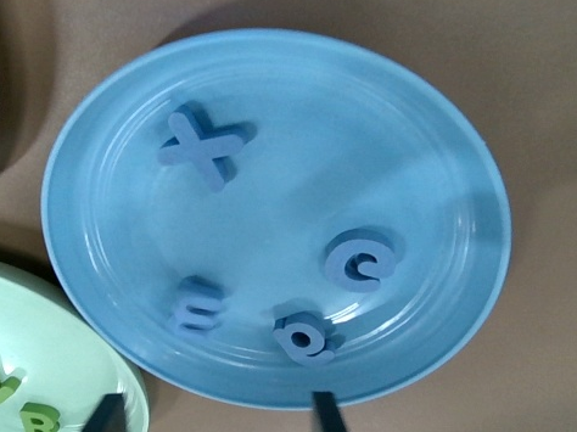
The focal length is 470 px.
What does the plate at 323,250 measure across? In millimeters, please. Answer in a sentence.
In reality, the plate at 323,250 is 187 millimeters wide.

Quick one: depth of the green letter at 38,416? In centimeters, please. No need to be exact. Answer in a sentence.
The z-distance from the camera to the green letter at 38,416 is 33 centimeters.

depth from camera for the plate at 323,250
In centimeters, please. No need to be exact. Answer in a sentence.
Looking through the camera, the plate at 323,250 is about 22 centimeters away.

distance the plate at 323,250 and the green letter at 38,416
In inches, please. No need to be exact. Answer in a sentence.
The real-world distance between the plate at 323,250 and the green letter at 38,416 is approximately 10 inches.

